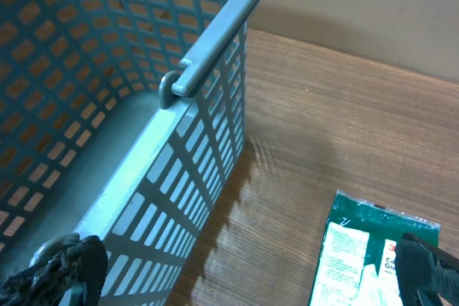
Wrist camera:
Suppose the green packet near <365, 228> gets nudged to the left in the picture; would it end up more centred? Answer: yes
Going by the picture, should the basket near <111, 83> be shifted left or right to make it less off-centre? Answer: right
